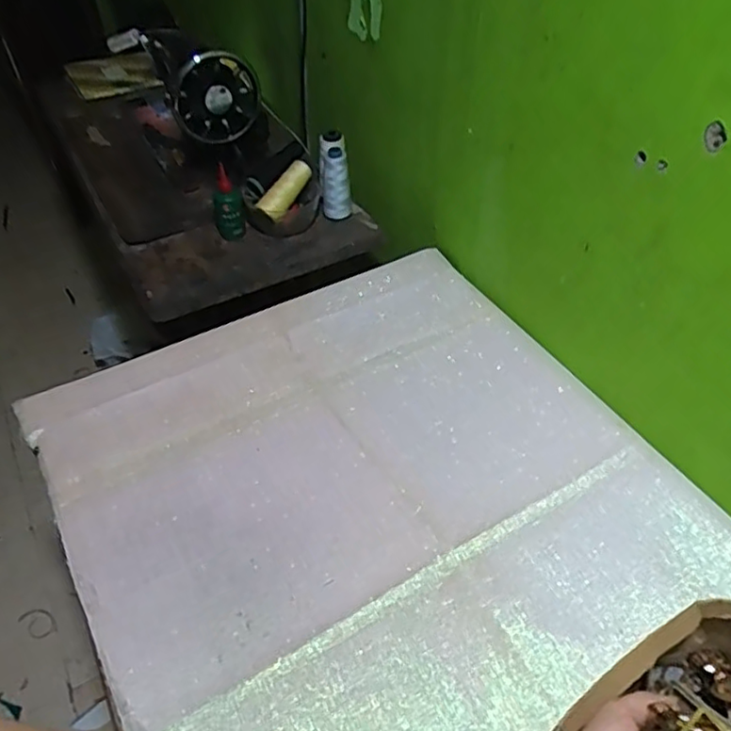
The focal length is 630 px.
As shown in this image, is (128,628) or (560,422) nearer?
(128,628)

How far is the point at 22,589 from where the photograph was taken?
1.358 metres

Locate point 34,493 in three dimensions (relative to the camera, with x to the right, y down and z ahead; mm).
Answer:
(-869, 335, 1651)

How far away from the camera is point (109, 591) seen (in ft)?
1.967

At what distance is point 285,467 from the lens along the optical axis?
704 mm

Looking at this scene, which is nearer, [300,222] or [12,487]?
[300,222]

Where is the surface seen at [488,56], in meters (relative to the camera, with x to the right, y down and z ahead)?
(0.150, -0.378, 0.771)

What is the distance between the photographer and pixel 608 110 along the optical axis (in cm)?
62.3

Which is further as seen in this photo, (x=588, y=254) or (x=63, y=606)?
(x=63, y=606)

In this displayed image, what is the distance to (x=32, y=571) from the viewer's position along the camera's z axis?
138.3 cm

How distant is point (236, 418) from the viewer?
0.758m

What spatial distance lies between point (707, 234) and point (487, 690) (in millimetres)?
447

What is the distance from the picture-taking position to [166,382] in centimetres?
79.1

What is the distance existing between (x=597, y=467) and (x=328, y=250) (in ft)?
1.779

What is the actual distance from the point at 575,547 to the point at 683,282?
0.281m

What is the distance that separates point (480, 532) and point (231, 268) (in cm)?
55.7

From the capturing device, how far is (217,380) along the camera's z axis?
790mm

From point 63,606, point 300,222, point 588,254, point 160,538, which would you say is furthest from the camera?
point 63,606

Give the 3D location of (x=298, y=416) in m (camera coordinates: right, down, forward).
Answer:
(-0.082, 0.062, 0.764)

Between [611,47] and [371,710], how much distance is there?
2.109ft

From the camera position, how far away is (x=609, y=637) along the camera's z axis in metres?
0.570

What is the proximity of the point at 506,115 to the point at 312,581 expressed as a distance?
587 mm

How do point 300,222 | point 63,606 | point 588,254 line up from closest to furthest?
1. point 588,254
2. point 300,222
3. point 63,606
